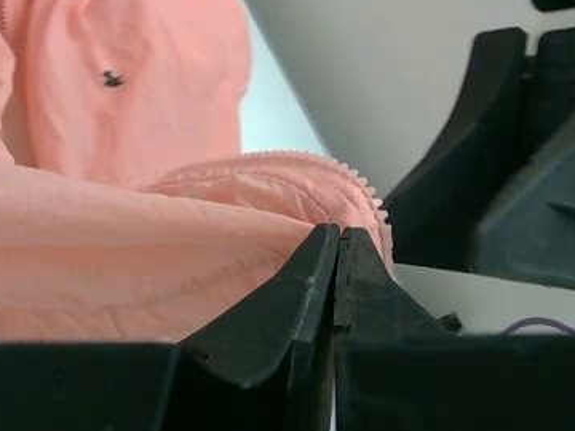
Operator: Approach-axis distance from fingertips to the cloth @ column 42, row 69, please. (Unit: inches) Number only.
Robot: 8.6
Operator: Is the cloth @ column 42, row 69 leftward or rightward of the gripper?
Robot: left
